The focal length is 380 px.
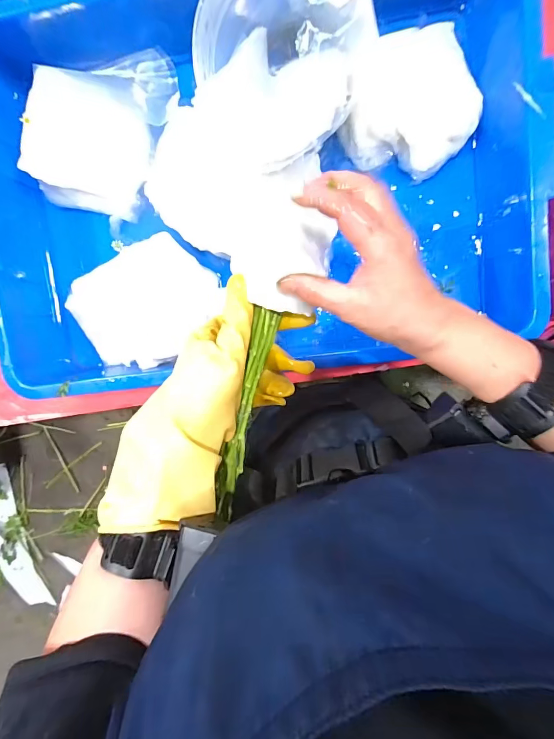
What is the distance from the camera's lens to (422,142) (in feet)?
1.38

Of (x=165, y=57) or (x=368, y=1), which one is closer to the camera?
(x=368, y=1)

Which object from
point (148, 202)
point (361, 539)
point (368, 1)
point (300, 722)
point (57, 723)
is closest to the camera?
point (300, 722)

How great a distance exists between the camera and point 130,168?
1.523 feet

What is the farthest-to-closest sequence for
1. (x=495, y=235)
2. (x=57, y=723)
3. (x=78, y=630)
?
(x=495, y=235), (x=78, y=630), (x=57, y=723)

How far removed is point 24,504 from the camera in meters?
1.48

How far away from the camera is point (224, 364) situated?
0.29m

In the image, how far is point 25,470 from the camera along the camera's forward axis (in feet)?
4.85

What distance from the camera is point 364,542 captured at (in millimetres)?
173

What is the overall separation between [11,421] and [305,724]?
621 millimetres

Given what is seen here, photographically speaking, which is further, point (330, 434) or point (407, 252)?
point (330, 434)

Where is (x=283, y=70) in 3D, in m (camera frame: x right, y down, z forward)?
(0.007, -0.346, 0.434)

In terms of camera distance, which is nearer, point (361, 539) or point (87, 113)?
point (361, 539)

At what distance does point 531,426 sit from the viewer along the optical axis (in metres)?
0.26

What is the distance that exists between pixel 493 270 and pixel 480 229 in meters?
0.05

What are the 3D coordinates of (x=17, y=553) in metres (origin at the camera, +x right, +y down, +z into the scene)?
(-1.050, 0.745, 1.522)

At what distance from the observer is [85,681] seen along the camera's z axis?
0.23m

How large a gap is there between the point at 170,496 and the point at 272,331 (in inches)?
6.16

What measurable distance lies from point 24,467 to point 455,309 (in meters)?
1.69

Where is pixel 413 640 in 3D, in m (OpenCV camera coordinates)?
(0.047, 0.093, 0.128)

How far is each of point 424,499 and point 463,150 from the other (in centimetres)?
43.0

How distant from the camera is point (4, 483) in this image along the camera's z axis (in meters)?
1.48

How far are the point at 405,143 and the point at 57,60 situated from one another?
0.42 metres
